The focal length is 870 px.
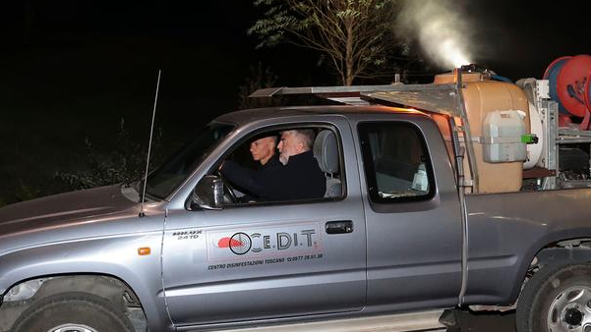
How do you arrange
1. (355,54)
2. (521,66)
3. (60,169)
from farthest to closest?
1. (521,66)
2. (60,169)
3. (355,54)

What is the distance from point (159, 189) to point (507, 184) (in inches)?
102

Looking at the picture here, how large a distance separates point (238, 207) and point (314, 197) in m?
0.56

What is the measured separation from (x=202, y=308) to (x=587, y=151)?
424 centimetres

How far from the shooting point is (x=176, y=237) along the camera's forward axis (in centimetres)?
562

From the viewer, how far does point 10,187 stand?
17.8 meters

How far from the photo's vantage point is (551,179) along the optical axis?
7206 millimetres

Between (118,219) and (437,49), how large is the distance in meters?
6.61

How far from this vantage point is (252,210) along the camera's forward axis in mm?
5762

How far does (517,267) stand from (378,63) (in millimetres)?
6653

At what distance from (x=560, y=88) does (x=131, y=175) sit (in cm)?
718

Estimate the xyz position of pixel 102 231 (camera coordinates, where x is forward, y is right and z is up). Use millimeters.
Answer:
(5570, -1231, -419)

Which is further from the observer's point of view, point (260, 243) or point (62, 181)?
point (62, 181)

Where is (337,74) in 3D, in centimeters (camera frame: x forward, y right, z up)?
(1326, 65, 140)

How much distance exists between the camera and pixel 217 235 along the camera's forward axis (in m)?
5.66

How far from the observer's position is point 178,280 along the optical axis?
222 inches

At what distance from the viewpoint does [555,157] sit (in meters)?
6.92

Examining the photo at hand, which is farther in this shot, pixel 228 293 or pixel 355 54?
pixel 355 54

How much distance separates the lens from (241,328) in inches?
228

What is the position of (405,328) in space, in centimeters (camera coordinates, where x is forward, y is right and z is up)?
(599, 77, -114)

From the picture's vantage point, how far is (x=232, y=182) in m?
6.17

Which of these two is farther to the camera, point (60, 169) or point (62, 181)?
point (60, 169)

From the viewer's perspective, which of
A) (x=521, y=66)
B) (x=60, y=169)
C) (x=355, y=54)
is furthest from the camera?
(x=521, y=66)
